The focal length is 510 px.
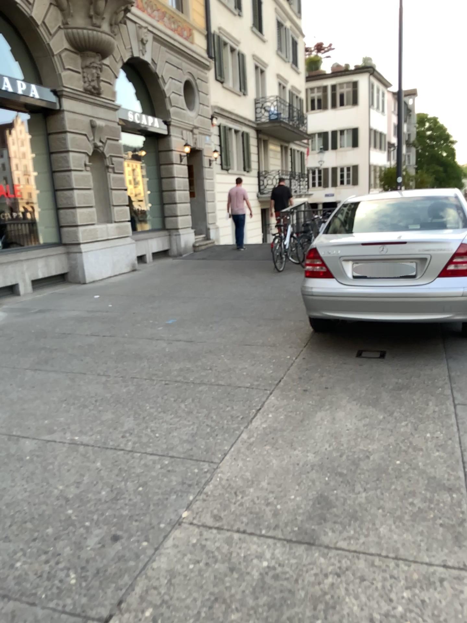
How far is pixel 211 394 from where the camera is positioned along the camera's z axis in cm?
383

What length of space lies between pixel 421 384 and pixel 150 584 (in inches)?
102

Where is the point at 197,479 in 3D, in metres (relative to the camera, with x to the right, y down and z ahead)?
(-0.19, 0.88, 2.66)

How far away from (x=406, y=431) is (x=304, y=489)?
913 mm

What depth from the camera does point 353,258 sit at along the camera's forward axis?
4.42 m

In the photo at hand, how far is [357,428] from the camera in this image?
10.4 ft

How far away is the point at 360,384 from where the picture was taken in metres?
3.91

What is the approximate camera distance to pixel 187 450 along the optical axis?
117 inches

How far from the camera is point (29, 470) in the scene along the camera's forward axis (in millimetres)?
2846

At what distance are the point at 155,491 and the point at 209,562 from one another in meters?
0.59

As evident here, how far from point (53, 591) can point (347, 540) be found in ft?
3.86

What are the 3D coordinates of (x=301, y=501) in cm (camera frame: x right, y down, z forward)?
(32, 90, 243)

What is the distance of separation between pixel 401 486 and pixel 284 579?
0.86 metres

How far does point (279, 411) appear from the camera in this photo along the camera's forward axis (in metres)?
3.48

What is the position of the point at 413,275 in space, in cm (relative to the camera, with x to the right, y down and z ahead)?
(149, -29, 429)

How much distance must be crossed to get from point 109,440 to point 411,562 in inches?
72.8

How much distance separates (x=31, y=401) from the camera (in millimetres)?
3818

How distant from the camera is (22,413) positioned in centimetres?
361
